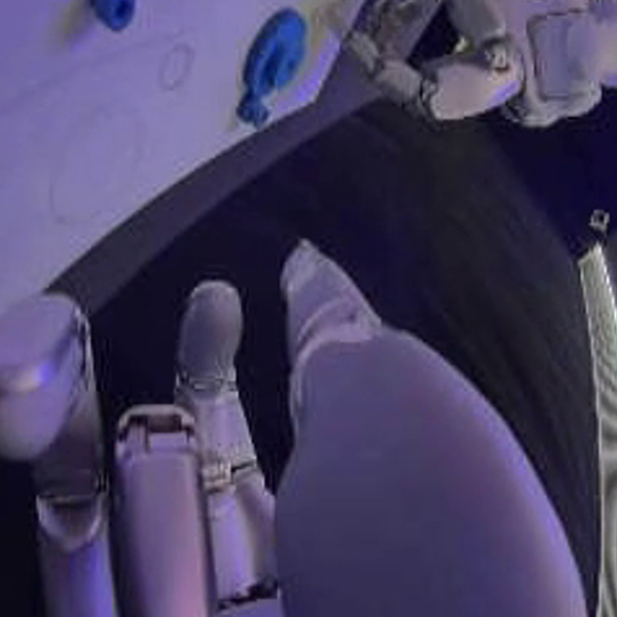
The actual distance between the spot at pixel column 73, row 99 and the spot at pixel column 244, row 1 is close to 13.0 cm.
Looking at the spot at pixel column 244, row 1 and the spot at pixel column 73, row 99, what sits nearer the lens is the spot at pixel column 73, row 99.
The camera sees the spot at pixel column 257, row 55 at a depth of 25.8 cm.
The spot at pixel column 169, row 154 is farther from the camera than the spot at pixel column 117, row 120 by 7.0 cm.
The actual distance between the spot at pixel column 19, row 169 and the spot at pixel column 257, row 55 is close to 18.8 cm.
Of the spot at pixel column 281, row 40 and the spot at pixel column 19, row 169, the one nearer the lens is the spot at pixel column 19, row 169.
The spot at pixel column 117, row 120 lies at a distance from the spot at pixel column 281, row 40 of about 14.5 cm.
